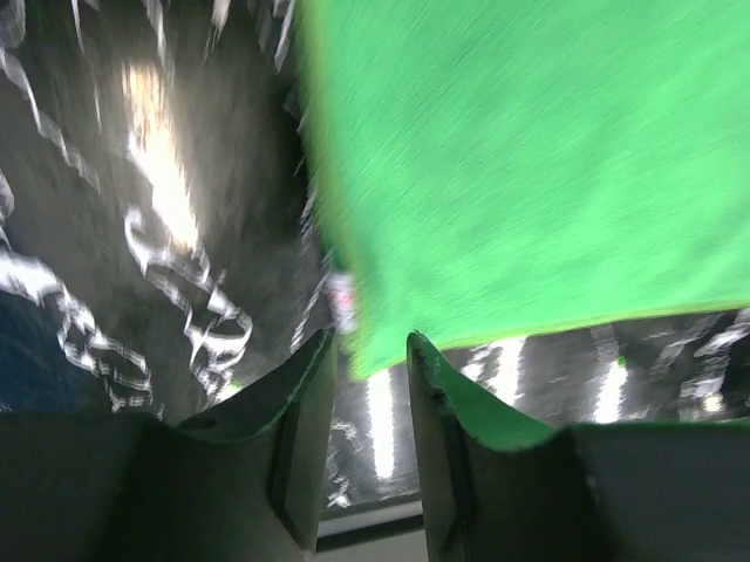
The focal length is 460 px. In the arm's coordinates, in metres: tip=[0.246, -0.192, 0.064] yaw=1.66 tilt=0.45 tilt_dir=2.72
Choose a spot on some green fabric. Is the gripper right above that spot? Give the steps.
Green fabric: at (532, 163)
Where the gripper would land: (344, 274)
Error right in the image: about 0.077 m
Error up in the image: about 0.045 m
Image right, in the arm's axes = (cos(yaw), sin(yaw)) = (cos(1.66), sin(1.66)) = (-0.089, 0.996)
Image up, in the arm's axes = (-sin(yaw), cos(yaw)) = (-0.996, -0.089)
Move = error right * image right + error up * image up = 0.077 * (-0.089, 0.996) + 0.045 * (-0.996, -0.089) = (-0.052, 0.073) m
Goal = tip + move = (0.246, -0.192) + (-0.052, 0.073) = (0.194, -0.119) m
Distance to move = sqrt((-0.052)^2 + 0.073^2) = 0.090 m
Lined up (within 0.02 m)? 0.090 >= 0.02, so no
